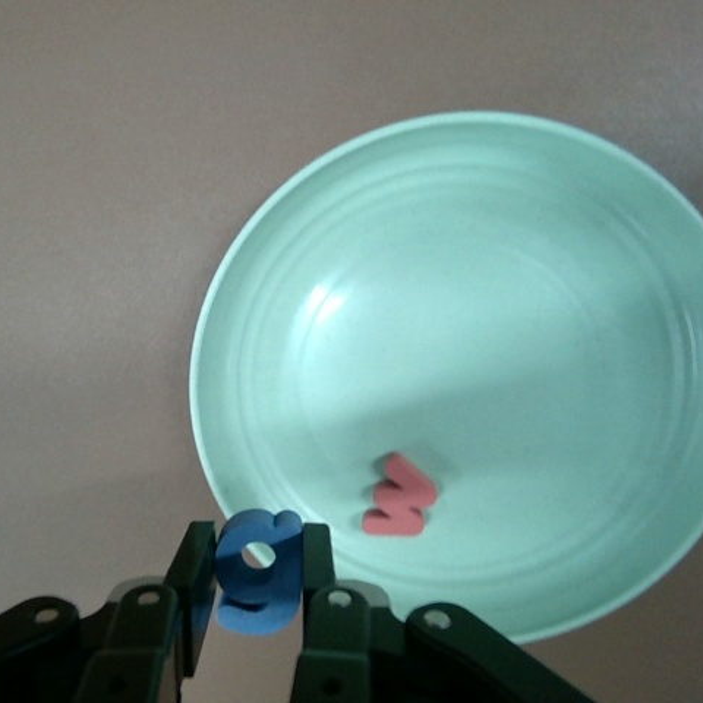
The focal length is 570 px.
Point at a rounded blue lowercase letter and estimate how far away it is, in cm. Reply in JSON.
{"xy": [257, 573], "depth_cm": 14.7}
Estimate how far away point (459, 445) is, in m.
0.23
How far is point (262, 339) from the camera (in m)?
0.23
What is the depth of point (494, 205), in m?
0.21
